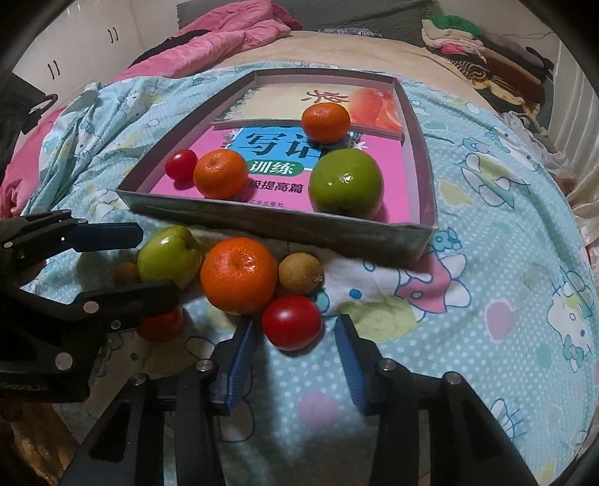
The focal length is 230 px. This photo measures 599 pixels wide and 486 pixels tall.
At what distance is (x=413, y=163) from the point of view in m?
0.148

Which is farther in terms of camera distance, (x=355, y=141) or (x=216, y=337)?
(x=355, y=141)

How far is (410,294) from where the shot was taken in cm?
11.3

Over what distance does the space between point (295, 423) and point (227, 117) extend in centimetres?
28.2

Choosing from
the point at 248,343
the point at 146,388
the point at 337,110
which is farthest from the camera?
the point at 337,110

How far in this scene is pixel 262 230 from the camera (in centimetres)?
12.8

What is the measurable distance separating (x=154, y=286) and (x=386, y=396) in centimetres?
10.5

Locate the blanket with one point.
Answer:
(505, 232)

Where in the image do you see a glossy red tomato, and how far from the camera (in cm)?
(292,322), 10.7 cm

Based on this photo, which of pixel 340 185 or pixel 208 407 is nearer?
pixel 208 407

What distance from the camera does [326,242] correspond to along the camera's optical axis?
12.2 cm

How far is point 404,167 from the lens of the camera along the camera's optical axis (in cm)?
16.2

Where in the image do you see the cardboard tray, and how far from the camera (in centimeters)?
(285, 224), 11.6 centimeters

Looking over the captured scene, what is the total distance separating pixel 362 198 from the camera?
10.7cm

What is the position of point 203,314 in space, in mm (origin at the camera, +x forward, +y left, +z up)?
(126, 55, -31)

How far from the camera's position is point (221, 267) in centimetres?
10.6

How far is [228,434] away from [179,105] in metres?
0.420

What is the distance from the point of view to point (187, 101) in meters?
0.275

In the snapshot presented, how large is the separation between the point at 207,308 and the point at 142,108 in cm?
46.4

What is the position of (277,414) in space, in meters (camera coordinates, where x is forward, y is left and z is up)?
(0.098, 0.010, -0.077)
